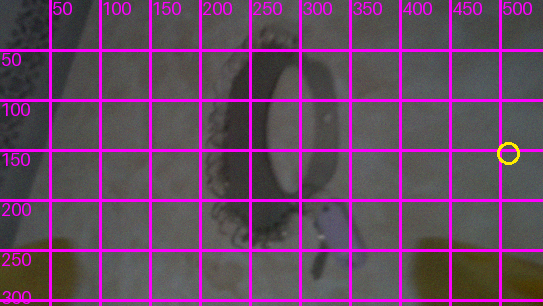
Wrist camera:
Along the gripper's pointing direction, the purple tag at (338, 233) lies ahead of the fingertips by 0.136 m.
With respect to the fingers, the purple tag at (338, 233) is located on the right.
